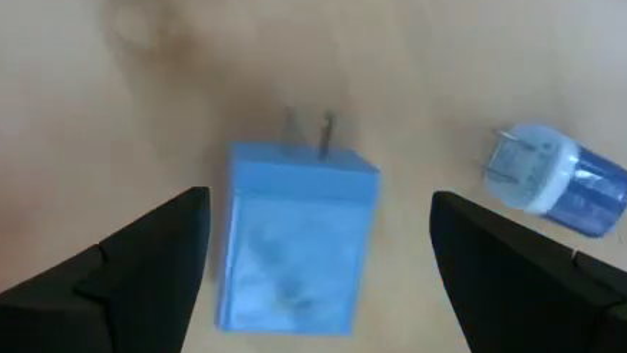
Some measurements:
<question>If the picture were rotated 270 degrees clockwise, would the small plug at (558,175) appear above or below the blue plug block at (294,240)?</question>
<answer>Above.</answer>
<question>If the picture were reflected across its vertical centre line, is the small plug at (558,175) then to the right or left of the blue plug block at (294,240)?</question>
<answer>Left.</answer>
